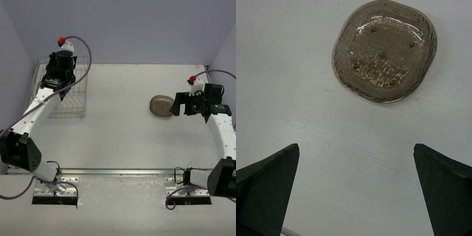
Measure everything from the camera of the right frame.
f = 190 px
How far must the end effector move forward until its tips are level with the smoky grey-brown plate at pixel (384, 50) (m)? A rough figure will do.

0.19

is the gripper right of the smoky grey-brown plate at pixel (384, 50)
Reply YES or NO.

NO

